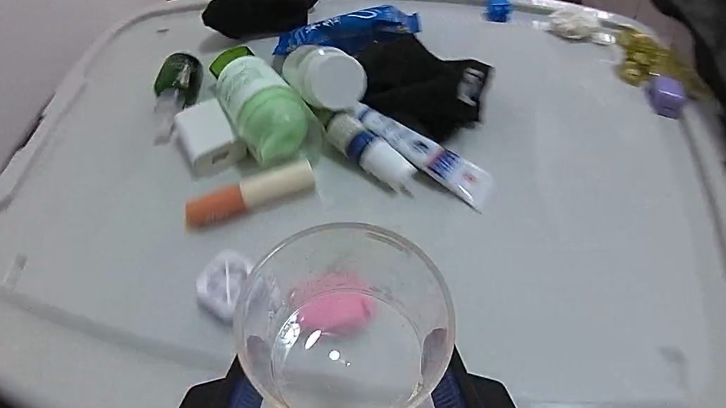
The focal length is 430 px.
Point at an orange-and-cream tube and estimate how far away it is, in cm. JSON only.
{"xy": [248, 195], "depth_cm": 25.9}
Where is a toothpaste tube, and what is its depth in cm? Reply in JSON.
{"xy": [428, 157], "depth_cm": 26.1}
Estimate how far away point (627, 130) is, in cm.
26.7
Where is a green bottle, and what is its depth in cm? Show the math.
Location: (259, 104)
Edges: (233, 131), (290, 86)
Size in pixels = sqrt((290 - 233)^2 + (131 - 86)^2) = 73 px
Real size ≈ 4.7 cm
Distance from the camera = focal length * real size / size in pixels = 430 * 4.7 / 73 = 27.7 cm
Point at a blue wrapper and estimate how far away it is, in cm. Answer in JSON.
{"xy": [343, 22], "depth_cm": 30.9}
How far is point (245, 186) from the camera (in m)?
0.259
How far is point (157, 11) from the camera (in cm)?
41.8
